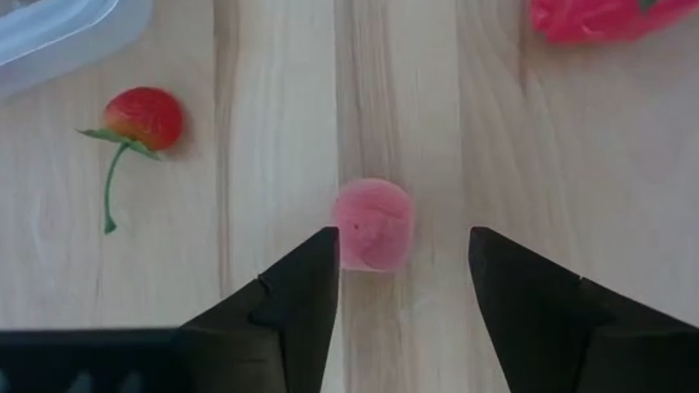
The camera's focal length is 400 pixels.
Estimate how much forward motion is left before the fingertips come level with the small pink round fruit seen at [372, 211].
0.022 meters
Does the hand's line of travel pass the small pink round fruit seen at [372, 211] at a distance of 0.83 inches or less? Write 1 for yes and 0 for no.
1
